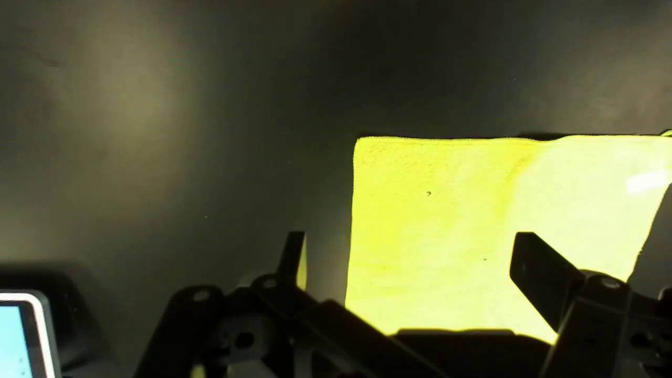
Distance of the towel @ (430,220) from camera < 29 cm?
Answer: Nope
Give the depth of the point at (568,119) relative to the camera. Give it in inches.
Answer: 14.3 in
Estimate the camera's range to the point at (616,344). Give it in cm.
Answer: 8.4 cm
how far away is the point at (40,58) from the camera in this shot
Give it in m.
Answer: 0.375 m
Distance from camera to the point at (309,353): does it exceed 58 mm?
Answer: Yep
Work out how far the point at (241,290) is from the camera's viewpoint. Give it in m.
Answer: 0.120 m
